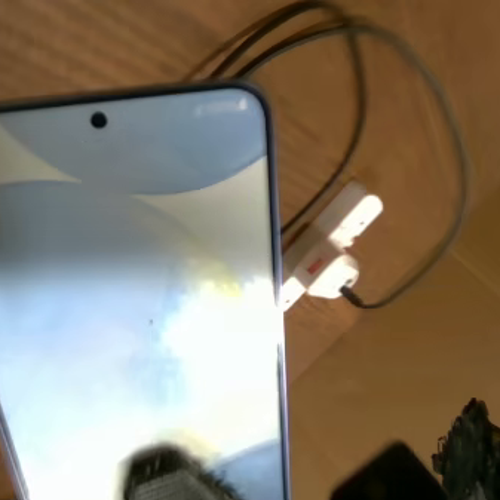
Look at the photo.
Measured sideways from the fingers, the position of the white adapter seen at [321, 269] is 87 millimetres right.
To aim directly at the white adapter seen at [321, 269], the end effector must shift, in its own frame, down.
